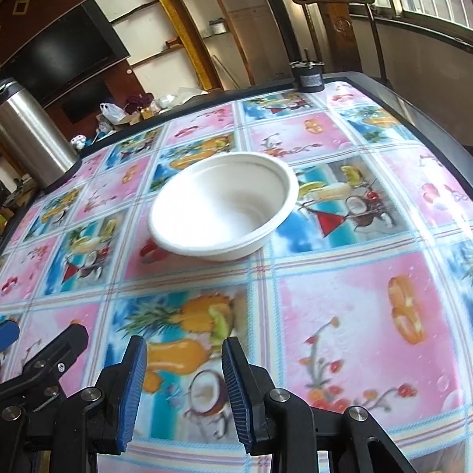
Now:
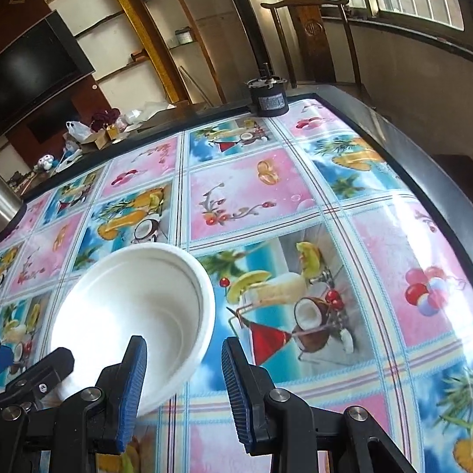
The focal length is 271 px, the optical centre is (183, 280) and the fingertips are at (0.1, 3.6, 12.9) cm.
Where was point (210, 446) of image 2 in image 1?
[299, 292]
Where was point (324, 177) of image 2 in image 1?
[357, 130]
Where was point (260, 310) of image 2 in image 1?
[320, 203]
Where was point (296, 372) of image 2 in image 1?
[354, 239]
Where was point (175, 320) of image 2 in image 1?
[255, 210]
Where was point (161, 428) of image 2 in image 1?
[252, 284]
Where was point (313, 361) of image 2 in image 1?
[365, 232]
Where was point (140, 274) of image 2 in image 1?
[228, 173]
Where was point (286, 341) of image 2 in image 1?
[343, 220]
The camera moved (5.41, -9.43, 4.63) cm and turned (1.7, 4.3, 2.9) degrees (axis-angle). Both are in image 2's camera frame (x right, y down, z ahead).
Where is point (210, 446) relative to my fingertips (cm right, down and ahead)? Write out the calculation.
Same point in image 1: (299, 292)
Lens distortion: too large to triangulate
Depth ≈ 14.8 cm
Right of the camera ≈ 1.8 cm
Down from the camera ≈ 10.5 cm
From the fingertips = (right, down, depth) - fingertips = (1.8, 10.5, 14.8) - (0.1, 3.6, 12.9) = (1.7, 6.9, 1.9) cm
Between the fingers? no
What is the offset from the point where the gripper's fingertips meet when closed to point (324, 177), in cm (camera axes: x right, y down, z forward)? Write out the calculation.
Same point in image 1: (357, 130)
Lens distortion: too large to triangulate
Depth ≈ 23.7 cm
Right of the camera ≈ 14.6 cm
Down from the camera ≈ -10.6 cm
From the fingertips = (right, down, depth) - fingertips = (14.6, -10.6, 23.7) - (0.1, 3.6, 12.9) = (14.5, -14.2, 10.8) cm
Between the fingers? no
